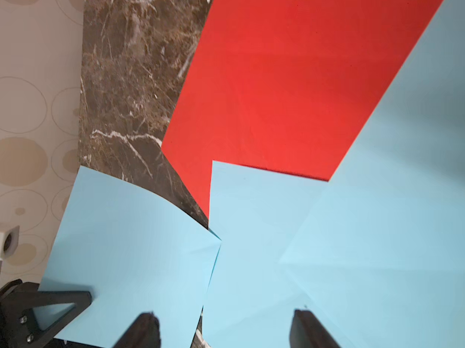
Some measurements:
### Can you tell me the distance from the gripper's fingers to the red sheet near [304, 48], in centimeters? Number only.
17.1

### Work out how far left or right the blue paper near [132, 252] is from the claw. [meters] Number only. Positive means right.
-0.104

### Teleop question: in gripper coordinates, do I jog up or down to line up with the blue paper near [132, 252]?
down

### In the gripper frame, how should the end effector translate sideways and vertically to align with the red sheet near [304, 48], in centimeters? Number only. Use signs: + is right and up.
5.5, 8.7

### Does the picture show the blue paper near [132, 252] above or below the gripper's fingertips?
above

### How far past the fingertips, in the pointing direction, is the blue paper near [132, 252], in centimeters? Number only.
15.5

